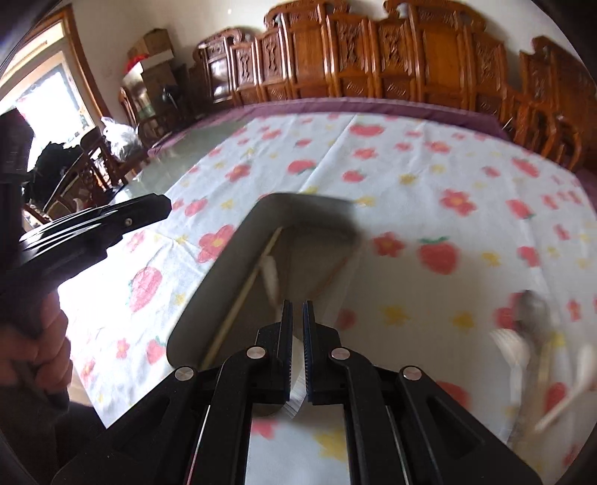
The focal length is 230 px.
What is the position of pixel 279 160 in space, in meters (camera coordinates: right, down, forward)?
(-0.034, -0.174, 0.415)

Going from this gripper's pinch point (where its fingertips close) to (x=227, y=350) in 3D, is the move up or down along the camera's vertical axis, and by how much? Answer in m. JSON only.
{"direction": "down", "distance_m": 0.060}

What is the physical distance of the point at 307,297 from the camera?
0.223 meters

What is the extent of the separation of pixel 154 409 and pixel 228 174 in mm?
442

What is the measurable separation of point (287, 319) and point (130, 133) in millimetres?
1989

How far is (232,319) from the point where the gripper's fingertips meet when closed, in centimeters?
12.1

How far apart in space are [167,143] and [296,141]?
1166mm

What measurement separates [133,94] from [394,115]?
6.167 feet

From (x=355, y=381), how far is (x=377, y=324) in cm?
14.0

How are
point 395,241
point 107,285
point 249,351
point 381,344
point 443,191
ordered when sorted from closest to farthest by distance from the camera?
point 249,351, point 381,344, point 395,241, point 443,191, point 107,285

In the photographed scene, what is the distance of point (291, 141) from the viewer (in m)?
0.463

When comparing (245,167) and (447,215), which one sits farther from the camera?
(245,167)

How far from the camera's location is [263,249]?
0.270 m

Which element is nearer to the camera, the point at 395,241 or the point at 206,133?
the point at 395,241

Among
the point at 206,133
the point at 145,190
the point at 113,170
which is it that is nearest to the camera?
the point at 145,190

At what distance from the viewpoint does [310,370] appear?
0.073m

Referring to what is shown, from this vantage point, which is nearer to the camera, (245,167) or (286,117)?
(245,167)

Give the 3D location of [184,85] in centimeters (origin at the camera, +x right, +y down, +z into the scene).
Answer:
(-94.9, -139.9, 138.2)

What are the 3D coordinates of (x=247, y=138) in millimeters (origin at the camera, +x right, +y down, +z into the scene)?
(-131, -295, 540)

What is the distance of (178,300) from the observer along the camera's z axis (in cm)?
25.7

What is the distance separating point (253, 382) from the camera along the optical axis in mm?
68

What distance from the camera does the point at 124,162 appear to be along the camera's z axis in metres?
1.244

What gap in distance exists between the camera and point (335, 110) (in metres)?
0.859

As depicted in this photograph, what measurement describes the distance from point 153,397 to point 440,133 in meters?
0.589

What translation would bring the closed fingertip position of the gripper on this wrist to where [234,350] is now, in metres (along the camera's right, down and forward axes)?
(-0.062, 0.059, 0.073)

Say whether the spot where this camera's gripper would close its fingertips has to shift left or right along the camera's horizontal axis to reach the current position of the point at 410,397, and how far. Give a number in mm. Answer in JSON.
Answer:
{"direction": "right", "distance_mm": 34}

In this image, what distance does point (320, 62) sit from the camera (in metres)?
0.925
